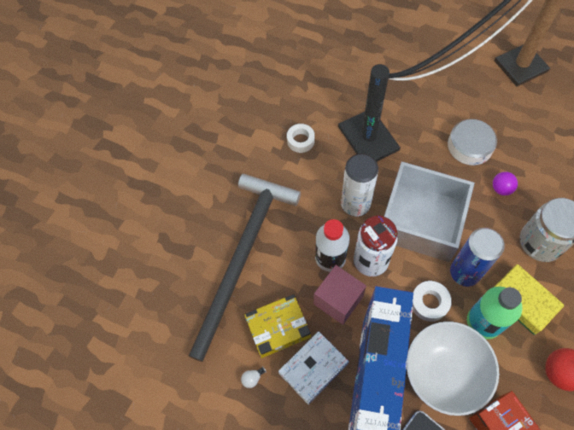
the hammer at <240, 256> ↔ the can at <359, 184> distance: 0.233m
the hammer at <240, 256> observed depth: 0.959m
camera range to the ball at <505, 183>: 0.985m
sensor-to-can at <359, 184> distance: 0.900m
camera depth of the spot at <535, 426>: 0.796m
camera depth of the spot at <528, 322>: 0.895m
